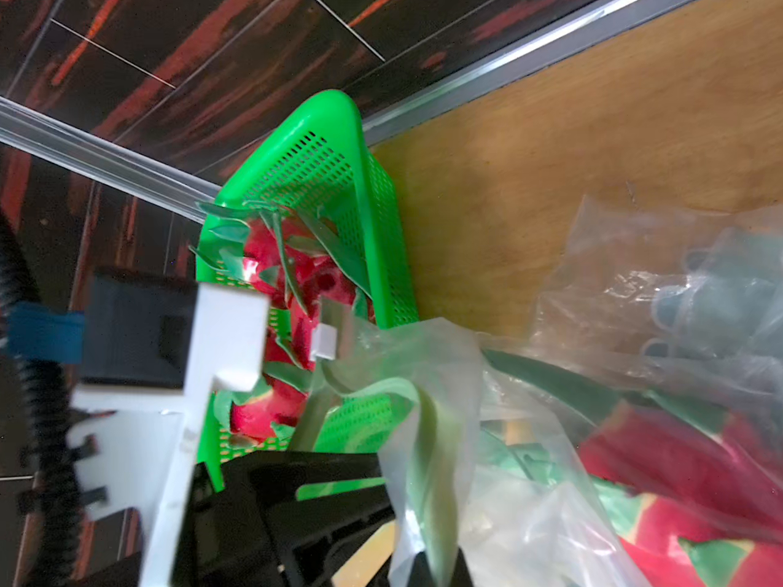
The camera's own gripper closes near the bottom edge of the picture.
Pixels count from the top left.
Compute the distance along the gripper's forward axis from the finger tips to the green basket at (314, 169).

41.6 cm or so.

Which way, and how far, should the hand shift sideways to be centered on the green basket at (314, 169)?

Close to 12.6 cm left.

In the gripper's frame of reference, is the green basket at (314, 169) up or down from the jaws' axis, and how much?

The gripper should go 3.9 cm up.

